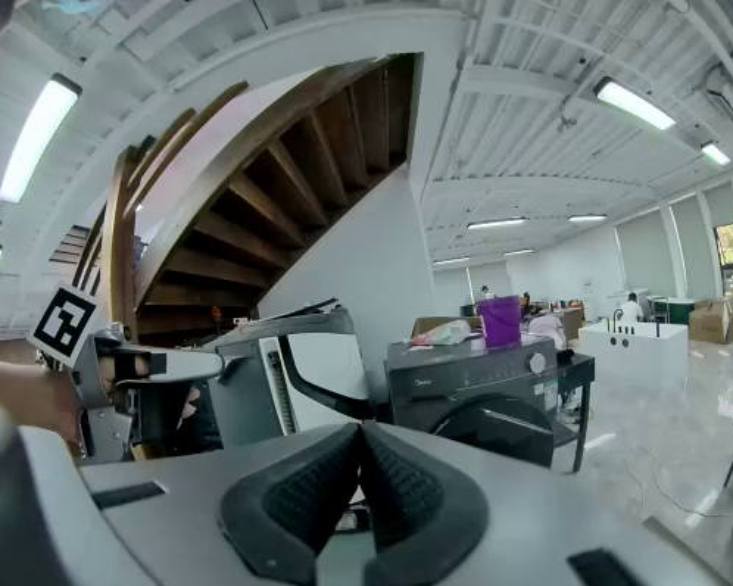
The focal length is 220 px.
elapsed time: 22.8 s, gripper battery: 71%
Estimate the distance from the camera to the control strip at pixel [483, 370]. Report lengths in metres. Just the number.
=> 0.63
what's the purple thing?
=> it's a purple plastic bucket.
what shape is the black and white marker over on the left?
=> square
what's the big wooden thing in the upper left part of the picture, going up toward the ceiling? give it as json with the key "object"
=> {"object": "staircase"}
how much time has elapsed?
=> 22.8 seconds
Which of the spot at [243, 233] or the spot at [301, 217] is the shorter distance from the camera?
=> spot at [243, 233]
